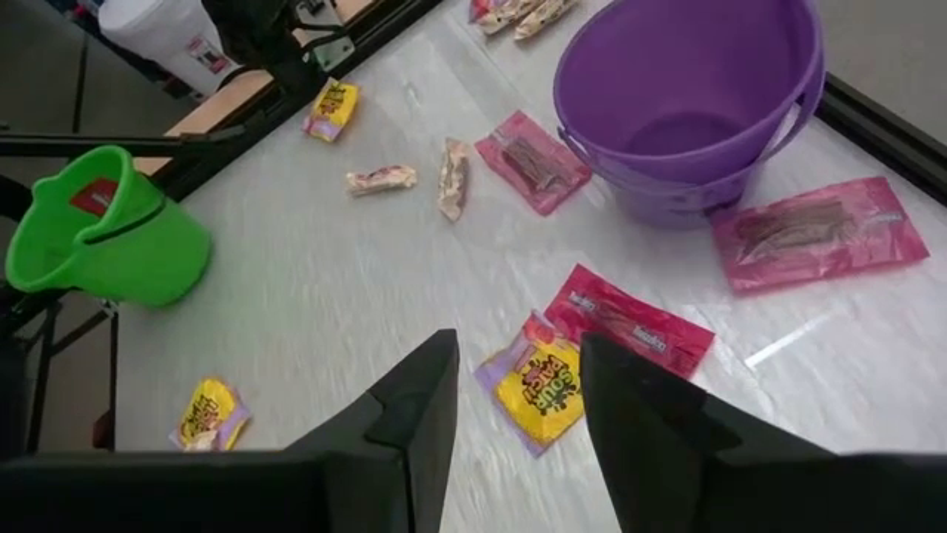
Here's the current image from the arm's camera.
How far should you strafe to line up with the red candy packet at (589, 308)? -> Right: 7.5 cm
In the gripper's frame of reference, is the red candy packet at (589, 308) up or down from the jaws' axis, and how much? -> Down: 9.9 cm
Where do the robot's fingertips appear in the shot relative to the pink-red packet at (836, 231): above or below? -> Below
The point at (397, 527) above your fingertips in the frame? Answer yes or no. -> No
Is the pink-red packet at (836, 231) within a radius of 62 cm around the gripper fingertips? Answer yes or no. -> Yes
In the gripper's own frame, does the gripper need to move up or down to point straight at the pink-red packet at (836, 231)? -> Down
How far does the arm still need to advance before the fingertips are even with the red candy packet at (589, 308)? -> 23.3 cm
